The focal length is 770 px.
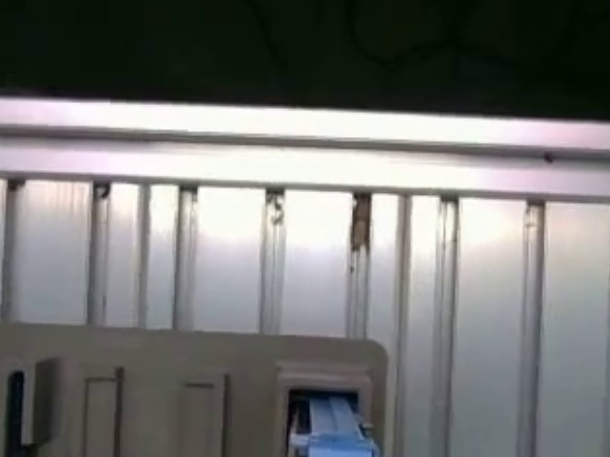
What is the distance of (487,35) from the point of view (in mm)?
1209

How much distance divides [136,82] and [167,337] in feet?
3.094

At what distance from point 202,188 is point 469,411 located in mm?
160

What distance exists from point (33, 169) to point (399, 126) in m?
0.170

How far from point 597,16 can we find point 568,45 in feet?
0.214

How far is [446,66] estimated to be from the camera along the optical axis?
120.7 centimetres

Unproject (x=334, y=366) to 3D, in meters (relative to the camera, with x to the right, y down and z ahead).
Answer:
(0.013, 0.061, 0.336)

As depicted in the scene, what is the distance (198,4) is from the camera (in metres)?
1.228

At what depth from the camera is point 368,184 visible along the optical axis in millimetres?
356

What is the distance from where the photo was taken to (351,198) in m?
0.357

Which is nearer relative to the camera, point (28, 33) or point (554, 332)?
point (554, 332)

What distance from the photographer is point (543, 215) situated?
35.6 centimetres

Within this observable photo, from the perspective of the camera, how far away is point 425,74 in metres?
1.207

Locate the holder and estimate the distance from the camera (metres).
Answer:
(136,450), 0.338 metres

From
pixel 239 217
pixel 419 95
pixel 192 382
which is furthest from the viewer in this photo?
pixel 419 95

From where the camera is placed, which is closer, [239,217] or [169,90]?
[239,217]

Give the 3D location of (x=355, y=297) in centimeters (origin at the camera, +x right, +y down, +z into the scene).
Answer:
(2.3, 3.2, 35.6)

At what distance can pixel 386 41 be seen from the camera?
121.2 centimetres
